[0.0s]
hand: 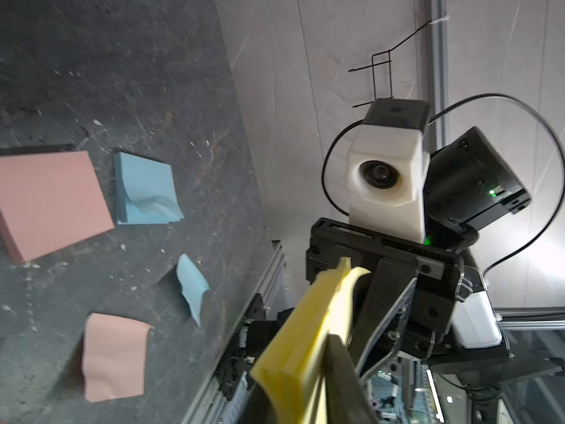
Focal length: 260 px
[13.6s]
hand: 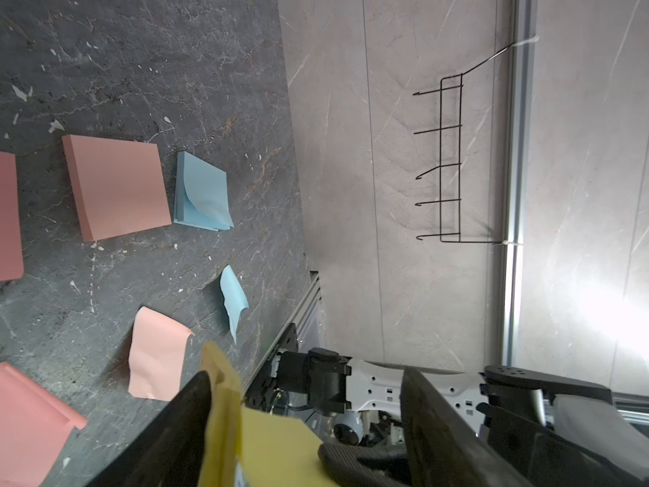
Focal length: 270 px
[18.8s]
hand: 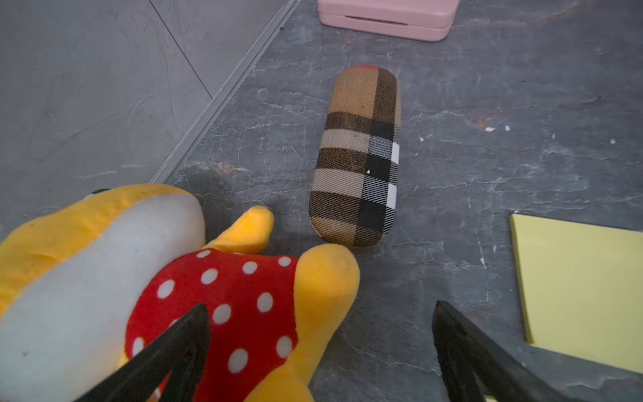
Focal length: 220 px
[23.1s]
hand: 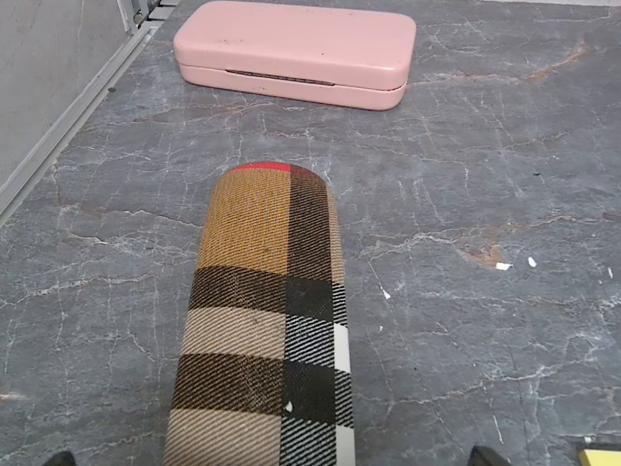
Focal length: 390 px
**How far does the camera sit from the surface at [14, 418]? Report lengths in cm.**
approximately 14.0 centimetres

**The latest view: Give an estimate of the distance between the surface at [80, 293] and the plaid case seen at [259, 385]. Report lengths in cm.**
approximately 11.5 centimetres

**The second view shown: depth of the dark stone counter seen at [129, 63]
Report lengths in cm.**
approximately 23.9 centimetres

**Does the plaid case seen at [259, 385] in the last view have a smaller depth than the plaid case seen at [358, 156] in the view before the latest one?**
yes

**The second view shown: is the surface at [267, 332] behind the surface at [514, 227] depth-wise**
no

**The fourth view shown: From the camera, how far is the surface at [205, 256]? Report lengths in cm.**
approximately 14.8 centimetres

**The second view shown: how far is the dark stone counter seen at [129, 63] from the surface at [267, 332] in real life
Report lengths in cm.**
approximately 41.2 centimetres

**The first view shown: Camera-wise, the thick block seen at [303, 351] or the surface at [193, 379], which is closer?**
the thick block seen at [303, 351]

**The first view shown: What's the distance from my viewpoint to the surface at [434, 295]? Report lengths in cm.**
approximately 14.8 centimetres

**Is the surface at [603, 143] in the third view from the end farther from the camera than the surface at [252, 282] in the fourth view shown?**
yes

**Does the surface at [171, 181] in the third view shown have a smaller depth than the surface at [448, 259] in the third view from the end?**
yes

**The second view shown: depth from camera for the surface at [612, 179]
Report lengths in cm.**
approximately 56.2 centimetres

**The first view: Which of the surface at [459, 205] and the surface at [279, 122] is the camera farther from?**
the surface at [279, 122]

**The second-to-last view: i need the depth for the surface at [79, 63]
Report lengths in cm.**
approximately 19.8 centimetres

